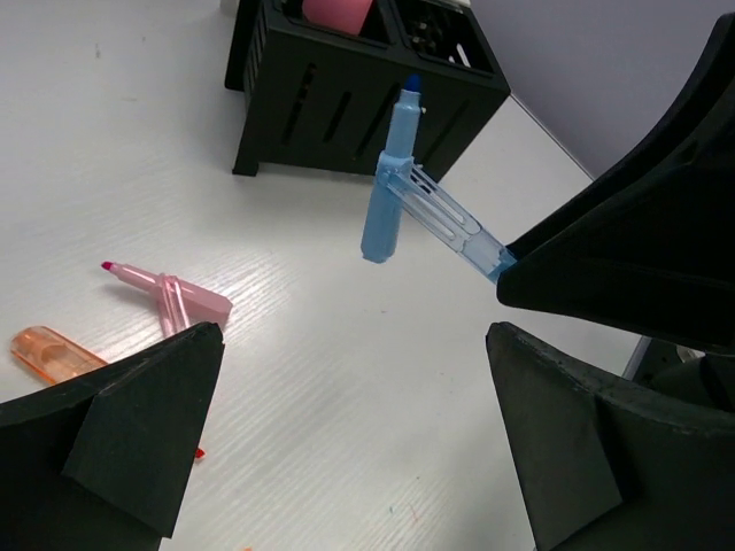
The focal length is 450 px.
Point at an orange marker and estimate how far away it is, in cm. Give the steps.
Location: (52, 352)
Endpoints: (42, 381), (67, 338)
Apparent size = √((67 - 42)² + (381 - 338)²) = 50 px
Actual size ≈ 2.5 cm
Depth = focal length · actual size / apparent size = 450 · 2.5 / 50 = 22.5 cm
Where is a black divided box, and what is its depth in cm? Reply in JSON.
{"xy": [345, 103], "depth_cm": 31.9}
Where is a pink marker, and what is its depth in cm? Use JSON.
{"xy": [167, 293], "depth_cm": 27.2}
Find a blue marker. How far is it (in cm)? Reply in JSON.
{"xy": [396, 172], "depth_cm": 18.4}
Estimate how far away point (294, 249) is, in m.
0.35
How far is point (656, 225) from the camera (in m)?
0.14
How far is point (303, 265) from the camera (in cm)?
34.5
